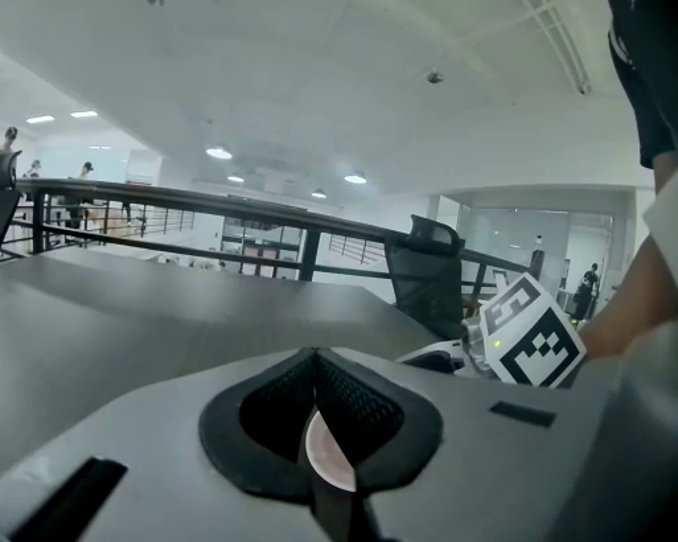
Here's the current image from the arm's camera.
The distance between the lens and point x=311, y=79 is 2.40 m.
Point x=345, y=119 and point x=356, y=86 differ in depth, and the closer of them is point x=356, y=86.
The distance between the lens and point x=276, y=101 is 2.87 m.
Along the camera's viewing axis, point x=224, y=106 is 2.83 m out.
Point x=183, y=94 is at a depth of 2.24 m.
